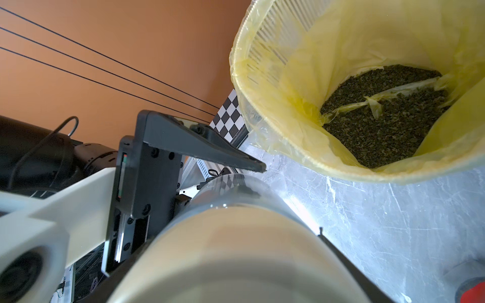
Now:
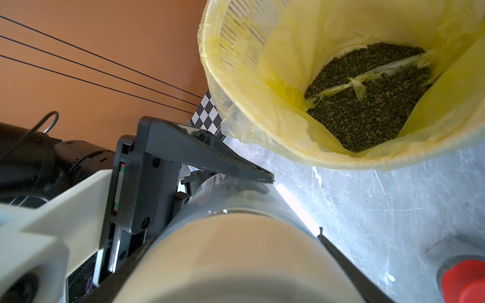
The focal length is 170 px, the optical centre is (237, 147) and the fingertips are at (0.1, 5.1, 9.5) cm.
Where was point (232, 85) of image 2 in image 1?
[259, 102]
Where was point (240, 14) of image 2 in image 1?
[267, 39]
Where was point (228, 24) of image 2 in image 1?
[255, 47]
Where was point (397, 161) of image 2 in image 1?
[413, 176]
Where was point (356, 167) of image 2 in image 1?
[376, 179]
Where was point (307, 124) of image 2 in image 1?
[327, 140]
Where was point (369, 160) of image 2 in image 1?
[387, 174]
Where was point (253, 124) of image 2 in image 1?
[281, 138]
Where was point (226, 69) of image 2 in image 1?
[253, 86]
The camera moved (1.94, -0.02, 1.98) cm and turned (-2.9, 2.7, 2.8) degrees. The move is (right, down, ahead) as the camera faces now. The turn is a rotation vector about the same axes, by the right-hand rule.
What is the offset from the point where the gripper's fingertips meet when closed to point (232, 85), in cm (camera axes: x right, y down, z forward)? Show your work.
In image 1: (259, 102)
Lens distortion: small
Corrected for the turn = (259, 102) rotated by (2.9, -2.7, -2.8) degrees = (249, 92)
Parallax in x = 249 − 232 = 17 px
Pixels from centre = 249 − 237 = 12 px
Depth = (focal length × move right − pixels from centre × move ahead) ÷ parallax = (170 × 1.94 − 12 × 1.98) ÷ 17 = (329.8 − 23.76) ÷ 17 = 306.04 ÷ 17 = 18.0 cm
Right of the camera ≈ -0.6 cm
Down from the camera ≈ -6.1 cm
From the fingertips = (right, down, depth) − fingertips = (-0.6, -6.1, 18.0) − (0.1, 5.1, 9.5) = (-0.7, -11.2, 8.5) cm
Is that point where the fingertips would close? no
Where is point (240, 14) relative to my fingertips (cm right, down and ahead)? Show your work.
In image 1: (267, 39)
Lens distortion: small
Corrected for the turn = (267, 39) rotated by (2.9, -2.7, -2.8) degrees = (254, 26)
Parallax in x = 254 − 240 = 14 px
Pixels from centre = 254 − 237 = 17 px
Depth = (focal length × move right − pixels from centre × move ahead) ÷ parallax = (170 × 1.94 − 17 × 1.98) ÷ 14 = (329.8 − 33.66) ÷ 14 = 296.14 ÷ 14 = 21.2 cm
Right of the camera ≈ 0.4 cm
Down from the camera ≈ -15.5 cm
From the fingertips = (right, down, depth) − fingertips = (0.4, -15.5, 21.2) − (0.1, 5.1, 9.5) = (0.3, -20.6, 11.7) cm
Is that point where the fingertips would close? no
